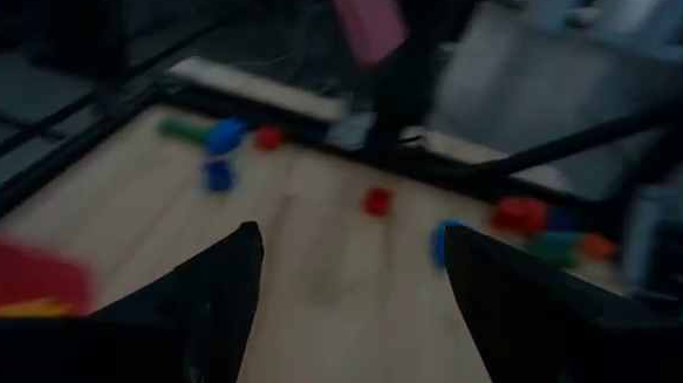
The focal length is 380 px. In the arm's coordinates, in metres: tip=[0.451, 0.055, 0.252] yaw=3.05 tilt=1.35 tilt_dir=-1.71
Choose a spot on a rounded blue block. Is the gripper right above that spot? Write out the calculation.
Rounded blue block: pixel (224, 137)
Spot straight below the gripper: below the image
Gap right in the image ≈ -0.111 m
Gap up in the image ≈ 0.385 m
Image right, in the arm's axes = (cos(yaw), sin(yaw)) = (cos(3.05), sin(3.05)) = (-0.996, 0.091)
Image up, in the arm's axes = (-sin(yaw), cos(yaw)) = (-0.091, -0.996)
Move = gap right · image right + gap up · image up = -0.111 · (-0.996, 0.091) + 0.385 · (-0.091, -0.996) = (0.076, -0.394) m
New position = tip + move = (0.451, 0.055) + (0.076, -0.394) = (0.527, -0.339) m
Length of the move = √(0.076² + (-0.394)²) = 0.401 m
Lined up (within 0.02 m)? 0.401 ≥ 0.02, so no
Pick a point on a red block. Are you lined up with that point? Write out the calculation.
Red block: pixel (377, 198)
Spot straight below the gripper: below the image
Gap right in the image ≈ 0.106 m
Gap up in the image ≈ 0.327 m
Image right, in the arm's axes = (cos(yaw), sin(yaw)) = (cos(3.05), sin(3.05)) = (-0.996, 0.091)
Image up, in the arm's axes = (-sin(yaw), cos(yaw)) = (-0.091, -0.996)
Move = gap right · image right + gap up · image up = 0.106 · (-0.996, 0.091) + 0.327 · (-0.091, -0.996) = (-0.135, -0.316) m
New position = tip + move = (0.451, 0.055) + (-0.135, -0.316) = (0.316, -0.261) m
Length of the move = √((-0.135)² + (-0.316)²) = 0.344 m
Lined up (within 0.02 m)? 0.344 ≥ 0.02, so no
